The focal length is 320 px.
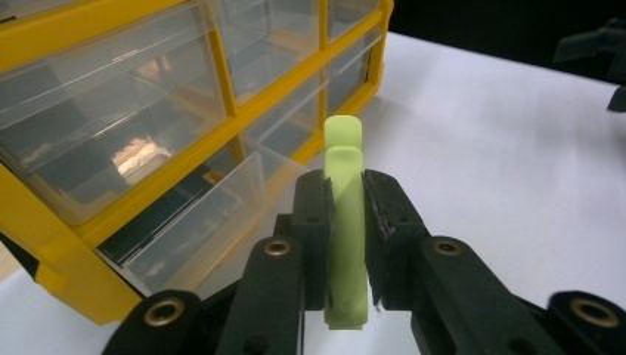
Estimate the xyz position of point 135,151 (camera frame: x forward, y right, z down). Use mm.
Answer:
(177, -99, -14)

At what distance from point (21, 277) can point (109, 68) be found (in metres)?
0.247

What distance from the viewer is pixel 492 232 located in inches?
12.21

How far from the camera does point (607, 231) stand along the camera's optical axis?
312 mm

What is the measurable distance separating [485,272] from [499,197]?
324 mm

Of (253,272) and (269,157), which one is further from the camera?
(269,157)

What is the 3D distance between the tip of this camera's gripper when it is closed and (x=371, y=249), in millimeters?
32

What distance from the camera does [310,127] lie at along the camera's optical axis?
35.2 centimetres

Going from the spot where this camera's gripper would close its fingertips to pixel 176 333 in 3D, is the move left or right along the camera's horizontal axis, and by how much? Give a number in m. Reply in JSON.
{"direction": "left", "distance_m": 0.032}

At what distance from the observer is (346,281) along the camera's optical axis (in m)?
0.084

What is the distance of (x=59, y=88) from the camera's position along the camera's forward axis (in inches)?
5.00

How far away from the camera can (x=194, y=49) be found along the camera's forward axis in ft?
0.601

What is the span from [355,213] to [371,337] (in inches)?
7.67

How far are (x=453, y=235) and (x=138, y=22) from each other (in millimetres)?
298

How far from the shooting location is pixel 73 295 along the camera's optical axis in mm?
165

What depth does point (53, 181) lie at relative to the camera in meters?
0.146

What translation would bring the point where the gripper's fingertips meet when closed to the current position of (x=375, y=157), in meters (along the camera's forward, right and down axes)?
(0.263, 0.064, -0.031)

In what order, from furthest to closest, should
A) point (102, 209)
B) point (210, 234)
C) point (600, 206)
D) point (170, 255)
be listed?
point (600, 206)
point (210, 234)
point (170, 255)
point (102, 209)

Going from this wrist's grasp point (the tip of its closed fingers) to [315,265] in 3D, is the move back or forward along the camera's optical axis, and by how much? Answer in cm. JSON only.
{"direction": "back", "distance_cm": 3.8}

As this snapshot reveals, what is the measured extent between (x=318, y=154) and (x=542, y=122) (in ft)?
1.007

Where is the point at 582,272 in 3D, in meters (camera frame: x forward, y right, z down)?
(0.284, 0.240, 0.085)

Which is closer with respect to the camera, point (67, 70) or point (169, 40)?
point (67, 70)

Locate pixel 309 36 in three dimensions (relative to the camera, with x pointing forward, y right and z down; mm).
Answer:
(277, -3, -122)

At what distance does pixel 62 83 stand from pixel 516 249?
353 millimetres

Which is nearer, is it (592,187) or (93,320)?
(93,320)

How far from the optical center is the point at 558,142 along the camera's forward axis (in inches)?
15.64

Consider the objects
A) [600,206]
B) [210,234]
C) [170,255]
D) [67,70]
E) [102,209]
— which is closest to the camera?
[67,70]
